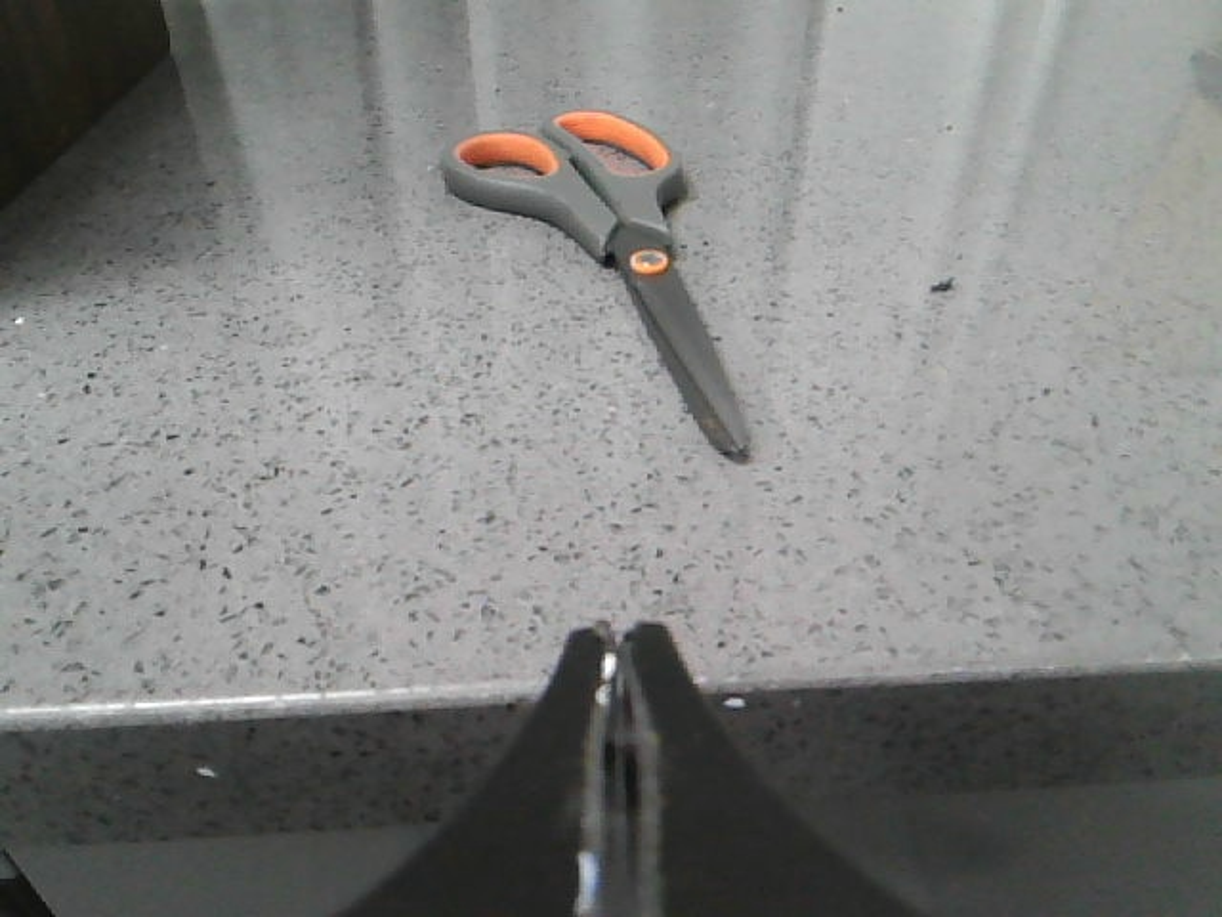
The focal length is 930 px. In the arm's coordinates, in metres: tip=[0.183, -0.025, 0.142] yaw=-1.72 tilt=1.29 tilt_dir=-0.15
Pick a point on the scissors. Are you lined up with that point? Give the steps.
Scissors: pixel (608, 209)
Spot straight below the gripper: (626, 852)
Gap right in the picture ≈ 0.000 m
Gap up in the picture ≈ 0.203 m
Picture right, in the arm's axes = (cos(yaw), sin(yaw)) = (cos(-1.72), sin(-1.72)) = (-0.149, -0.989)
Picture up, in the arm's axes = (-sin(yaw), cos(yaw)) = (0.989, -0.149)
Move = gap right × picture right + gap up × picture up = 0.000 × (-0.149, -0.989) + 0.203 × (0.989, -0.149) = (0.201, -0.030) m
New position = tip + move = (0.183, -0.025) + (0.201, -0.030) = (0.384, -0.055) m
Distance to move = √(0.201² + (-0.030)²) = 0.203 m
Lined up (within 0.02 m)? 0.203 ≥ 0.02, so no
